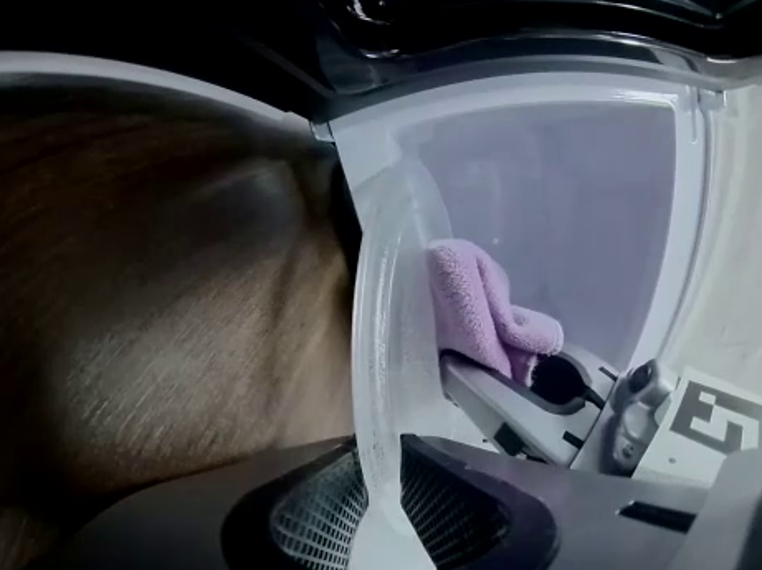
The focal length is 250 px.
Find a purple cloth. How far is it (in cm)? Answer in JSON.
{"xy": [501, 336], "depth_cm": 13.7}
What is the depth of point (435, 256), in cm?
12.3
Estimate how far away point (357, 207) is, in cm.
14.8
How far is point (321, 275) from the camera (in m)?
0.143
